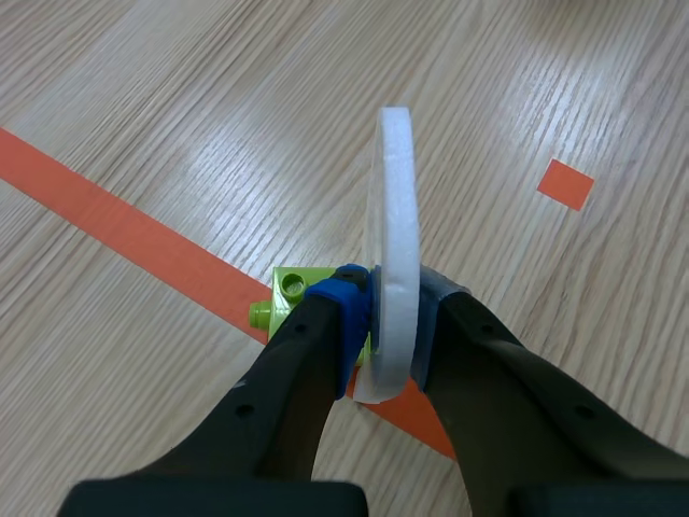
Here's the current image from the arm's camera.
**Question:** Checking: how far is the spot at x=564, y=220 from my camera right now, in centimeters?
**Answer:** 17.8 cm.

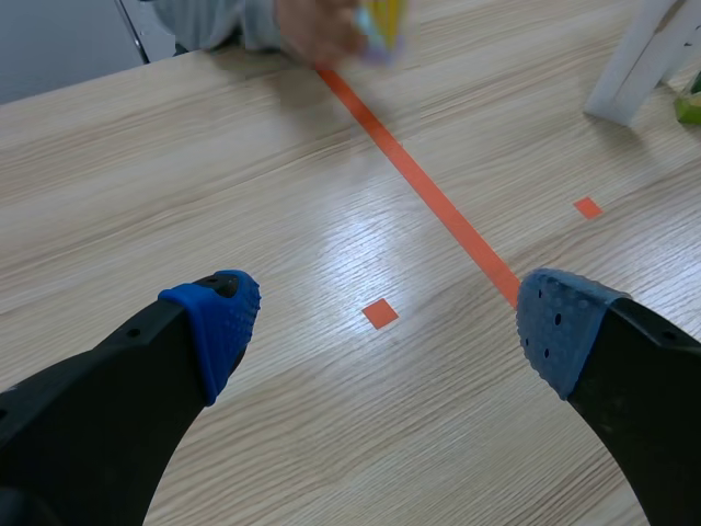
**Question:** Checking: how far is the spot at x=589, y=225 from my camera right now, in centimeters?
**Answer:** 36.5 cm.

